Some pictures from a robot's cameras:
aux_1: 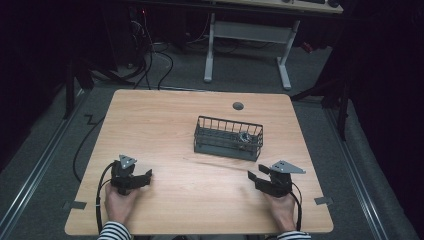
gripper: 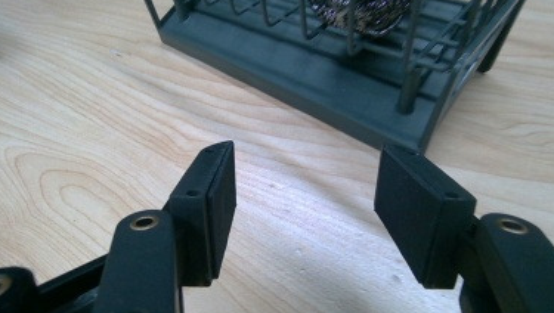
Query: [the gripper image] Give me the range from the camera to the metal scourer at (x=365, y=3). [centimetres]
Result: ~15.6 cm
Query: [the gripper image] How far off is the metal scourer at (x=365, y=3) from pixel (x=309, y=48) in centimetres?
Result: ~4.9 cm
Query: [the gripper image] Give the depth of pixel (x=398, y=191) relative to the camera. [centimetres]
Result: ~9.0 cm
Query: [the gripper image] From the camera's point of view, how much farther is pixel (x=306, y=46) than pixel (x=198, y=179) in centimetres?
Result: ~12.0 cm
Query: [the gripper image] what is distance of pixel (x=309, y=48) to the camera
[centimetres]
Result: ~19.9 cm
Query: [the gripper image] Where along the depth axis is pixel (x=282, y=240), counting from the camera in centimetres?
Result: ~14.7 cm
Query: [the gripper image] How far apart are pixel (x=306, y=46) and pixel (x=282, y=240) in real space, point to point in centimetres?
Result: ~12.0 cm
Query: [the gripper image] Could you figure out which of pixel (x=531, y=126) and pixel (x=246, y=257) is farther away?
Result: Pixel (x=531, y=126)
